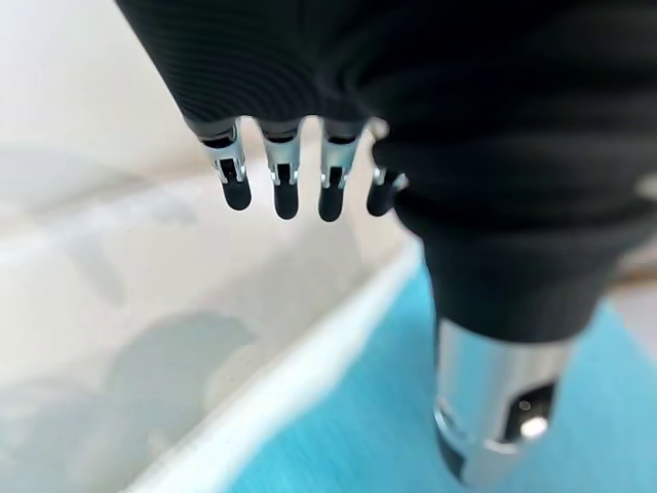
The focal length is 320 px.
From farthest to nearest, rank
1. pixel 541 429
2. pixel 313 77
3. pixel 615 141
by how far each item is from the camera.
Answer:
pixel 541 429 → pixel 313 77 → pixel 615 141

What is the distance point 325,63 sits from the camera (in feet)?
0.203

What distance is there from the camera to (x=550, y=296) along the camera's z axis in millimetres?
65

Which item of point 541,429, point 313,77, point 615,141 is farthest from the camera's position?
point 541,429

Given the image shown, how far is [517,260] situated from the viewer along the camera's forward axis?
0.060m

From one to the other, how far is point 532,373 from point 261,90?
0.097 meters

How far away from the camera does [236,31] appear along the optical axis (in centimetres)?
6.1

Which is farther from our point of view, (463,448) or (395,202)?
(463,448)

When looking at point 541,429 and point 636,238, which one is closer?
point 636,238

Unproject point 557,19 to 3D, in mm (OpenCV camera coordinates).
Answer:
(29, -32, 42)

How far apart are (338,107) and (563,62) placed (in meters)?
0.050

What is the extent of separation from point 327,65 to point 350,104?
1.4 centimetres

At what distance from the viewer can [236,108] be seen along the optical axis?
0.270 ft

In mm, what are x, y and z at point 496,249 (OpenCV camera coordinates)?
(30, -3, 60)

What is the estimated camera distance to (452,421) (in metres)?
0.105

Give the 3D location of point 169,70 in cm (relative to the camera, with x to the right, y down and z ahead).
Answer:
(-3.8, -4.5, 7.4)

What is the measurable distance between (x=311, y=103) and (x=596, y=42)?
0.056 meters

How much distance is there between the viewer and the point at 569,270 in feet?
0.197

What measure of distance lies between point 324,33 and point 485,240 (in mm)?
47

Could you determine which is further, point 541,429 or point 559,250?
point 541,429

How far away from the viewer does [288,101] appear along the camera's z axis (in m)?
0.078

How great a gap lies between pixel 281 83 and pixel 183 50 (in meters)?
0.021

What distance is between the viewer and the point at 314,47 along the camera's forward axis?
6.0cm
